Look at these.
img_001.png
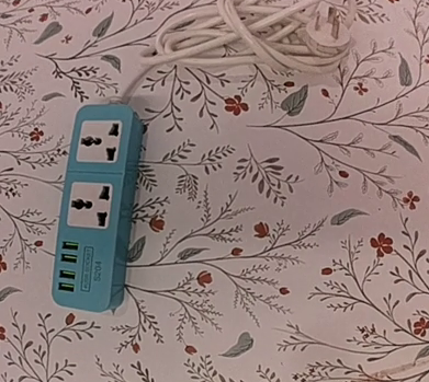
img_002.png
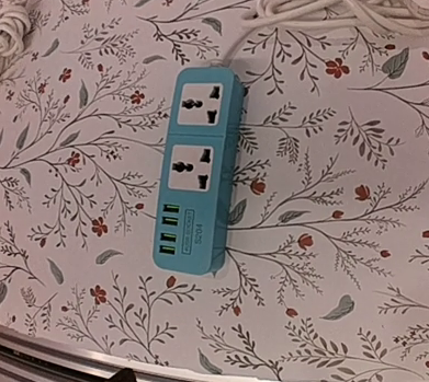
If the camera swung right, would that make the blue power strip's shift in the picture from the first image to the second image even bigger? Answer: no
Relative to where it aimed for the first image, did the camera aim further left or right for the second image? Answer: left
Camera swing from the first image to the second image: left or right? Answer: left
